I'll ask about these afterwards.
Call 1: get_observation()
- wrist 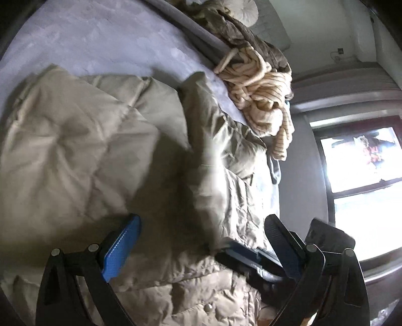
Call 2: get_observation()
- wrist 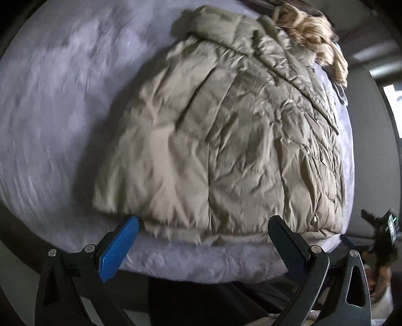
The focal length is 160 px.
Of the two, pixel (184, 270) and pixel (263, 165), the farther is pixel (263, 165).
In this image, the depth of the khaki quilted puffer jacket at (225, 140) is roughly 18.3cm.
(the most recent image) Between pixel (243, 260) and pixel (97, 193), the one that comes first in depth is pixel (97, 193).
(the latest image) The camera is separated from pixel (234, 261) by 17.7cm.
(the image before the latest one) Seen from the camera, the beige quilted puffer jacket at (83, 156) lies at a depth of 8.8cm.
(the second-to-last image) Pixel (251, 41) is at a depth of 31.6cm.
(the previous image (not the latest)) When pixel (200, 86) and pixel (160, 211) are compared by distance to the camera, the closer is pixel (160, 211).
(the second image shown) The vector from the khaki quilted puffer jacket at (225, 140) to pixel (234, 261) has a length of 15.8cm.
